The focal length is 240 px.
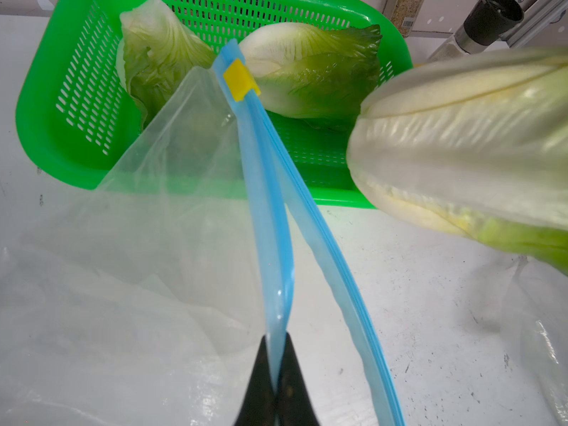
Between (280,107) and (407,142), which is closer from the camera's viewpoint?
(407,142)

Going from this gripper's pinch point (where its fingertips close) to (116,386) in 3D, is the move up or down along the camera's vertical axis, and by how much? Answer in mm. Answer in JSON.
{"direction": "down", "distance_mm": 99}

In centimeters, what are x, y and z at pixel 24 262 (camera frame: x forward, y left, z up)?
(22.1, 25.4, -4.5)

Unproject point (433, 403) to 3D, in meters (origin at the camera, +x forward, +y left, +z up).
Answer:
(0.283, -0.168, -0.201)

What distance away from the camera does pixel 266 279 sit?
0.10 meters

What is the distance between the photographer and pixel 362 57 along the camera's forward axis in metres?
0.27

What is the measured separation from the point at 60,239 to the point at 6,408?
0.442 ft

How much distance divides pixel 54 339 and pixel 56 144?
0.17 m

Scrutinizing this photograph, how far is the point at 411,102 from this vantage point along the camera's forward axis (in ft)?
0.43

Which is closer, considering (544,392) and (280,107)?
(280,107)

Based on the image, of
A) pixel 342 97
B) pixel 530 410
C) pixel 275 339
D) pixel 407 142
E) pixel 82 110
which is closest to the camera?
pixel 275 339

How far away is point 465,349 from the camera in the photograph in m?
0.31

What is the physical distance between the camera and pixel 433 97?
11.4cm

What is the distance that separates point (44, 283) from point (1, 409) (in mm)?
95

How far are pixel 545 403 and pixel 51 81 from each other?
62.0cm

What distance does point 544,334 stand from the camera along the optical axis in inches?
13.55

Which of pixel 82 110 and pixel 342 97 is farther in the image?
pixel 342 97

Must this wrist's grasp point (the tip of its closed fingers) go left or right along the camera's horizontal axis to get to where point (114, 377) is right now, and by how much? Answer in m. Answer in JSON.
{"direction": "left", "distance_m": 0.151}

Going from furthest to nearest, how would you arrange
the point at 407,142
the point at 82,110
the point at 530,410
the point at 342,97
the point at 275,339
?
1. the point at 530,410
2. the point at 342,97
3. the point at 82,110
4. the point at 407,142
5. the point at 275,339

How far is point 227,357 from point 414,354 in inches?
8.59

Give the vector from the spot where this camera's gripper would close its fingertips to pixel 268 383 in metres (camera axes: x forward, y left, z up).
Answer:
(-0.026, 0.000, 0.002)

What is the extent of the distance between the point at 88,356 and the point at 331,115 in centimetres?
34.9

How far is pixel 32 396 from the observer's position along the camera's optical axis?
0.644 ft

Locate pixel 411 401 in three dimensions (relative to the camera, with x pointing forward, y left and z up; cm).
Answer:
(27.7, -14.0, -19.6)

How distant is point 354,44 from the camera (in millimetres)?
272

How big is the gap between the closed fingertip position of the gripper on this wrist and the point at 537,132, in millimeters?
135

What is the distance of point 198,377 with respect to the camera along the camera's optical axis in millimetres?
228
